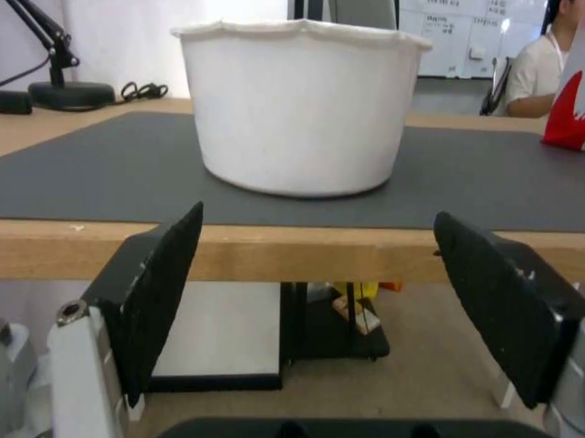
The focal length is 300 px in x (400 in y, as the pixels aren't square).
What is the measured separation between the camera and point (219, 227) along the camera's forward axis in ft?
0.669

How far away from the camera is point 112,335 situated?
83 mm

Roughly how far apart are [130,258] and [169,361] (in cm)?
109.2

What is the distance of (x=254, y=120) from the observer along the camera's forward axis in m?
0.224

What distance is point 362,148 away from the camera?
0.789ft

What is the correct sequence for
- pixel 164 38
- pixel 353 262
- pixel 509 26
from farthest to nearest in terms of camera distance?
pixel 509 26 → pixel 164 38 → pixel 353 262

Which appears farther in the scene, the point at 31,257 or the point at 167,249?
the point at 31,257

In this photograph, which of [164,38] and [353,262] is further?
[164,38]

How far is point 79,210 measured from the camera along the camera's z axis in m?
0.218

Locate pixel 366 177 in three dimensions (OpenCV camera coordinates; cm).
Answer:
(6.3, -2.6, 25.7)

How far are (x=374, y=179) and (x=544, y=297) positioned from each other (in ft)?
0.628

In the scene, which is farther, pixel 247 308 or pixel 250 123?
pixel 247 308

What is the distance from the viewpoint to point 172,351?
3.424ft

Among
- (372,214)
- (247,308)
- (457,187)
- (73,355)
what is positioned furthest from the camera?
(247,308)

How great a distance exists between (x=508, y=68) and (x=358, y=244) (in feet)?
8.004

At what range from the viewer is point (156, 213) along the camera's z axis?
0.218 m

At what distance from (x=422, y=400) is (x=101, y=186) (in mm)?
1218

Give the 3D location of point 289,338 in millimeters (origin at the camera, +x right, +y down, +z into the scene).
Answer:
(-11, 357, 1210)

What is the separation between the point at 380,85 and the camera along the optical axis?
22.3 cm

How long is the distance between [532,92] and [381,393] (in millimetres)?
1698

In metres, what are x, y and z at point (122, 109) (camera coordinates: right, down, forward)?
(-0.336, -0.164, 0.599)

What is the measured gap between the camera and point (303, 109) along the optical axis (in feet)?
0.709

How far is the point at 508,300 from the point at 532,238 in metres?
0.175
